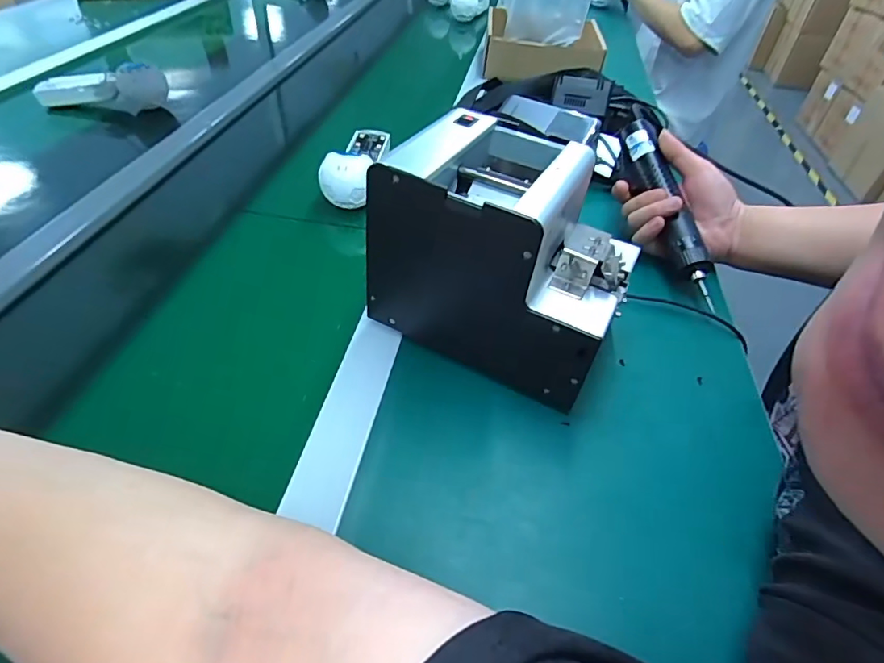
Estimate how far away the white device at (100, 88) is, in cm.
71.6
